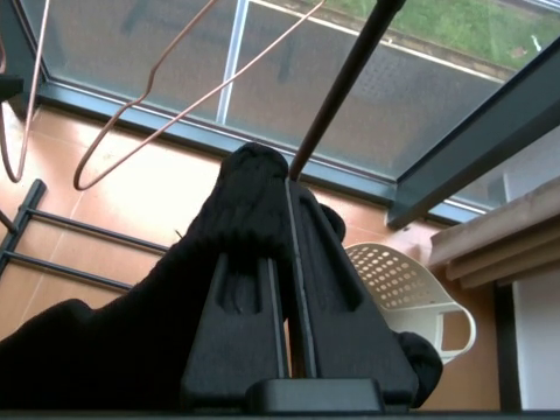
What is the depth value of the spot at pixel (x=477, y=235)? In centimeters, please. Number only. 130.1
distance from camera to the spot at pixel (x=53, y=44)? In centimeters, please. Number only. 122.9
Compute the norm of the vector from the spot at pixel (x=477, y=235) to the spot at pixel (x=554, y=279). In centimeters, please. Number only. 31.7
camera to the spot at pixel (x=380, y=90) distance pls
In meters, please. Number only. 1.190
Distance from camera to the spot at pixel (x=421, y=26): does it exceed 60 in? Nope
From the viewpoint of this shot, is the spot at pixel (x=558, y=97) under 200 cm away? Yep
